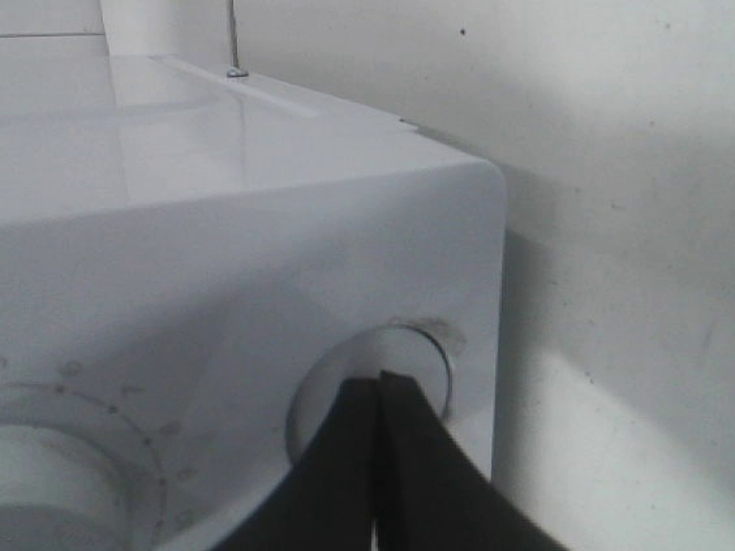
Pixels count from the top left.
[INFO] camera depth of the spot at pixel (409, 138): 5.5 in.
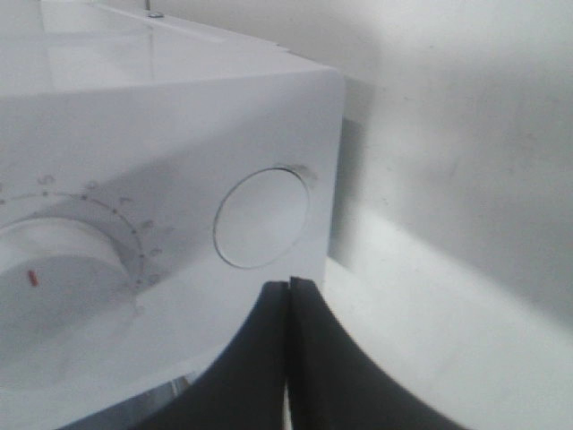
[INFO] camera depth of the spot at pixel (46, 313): 3.9 in.
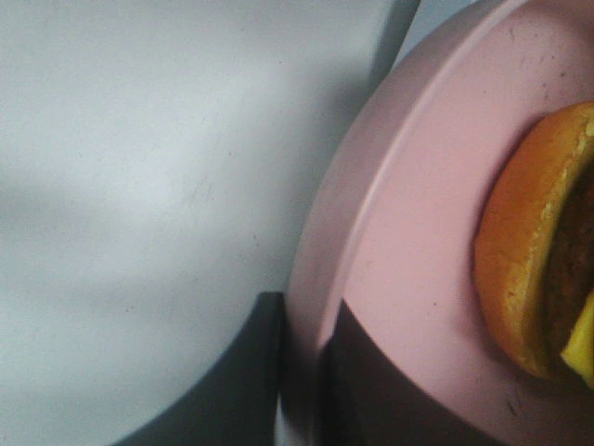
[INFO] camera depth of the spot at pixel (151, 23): 6.4 in.
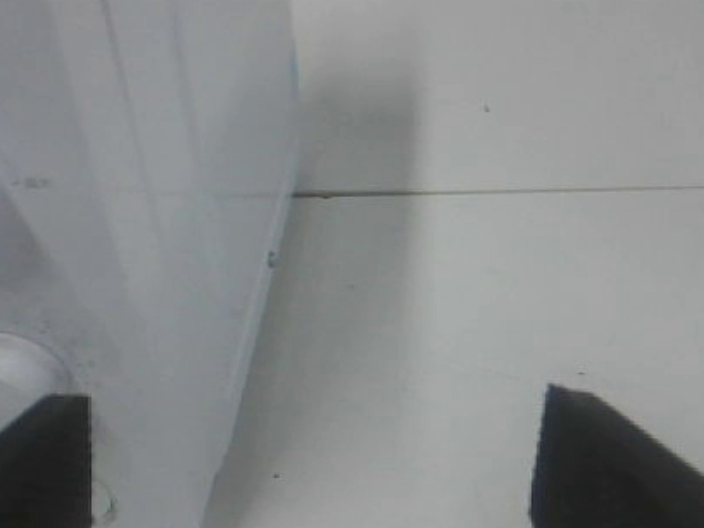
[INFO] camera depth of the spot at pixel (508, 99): 24.3 in.
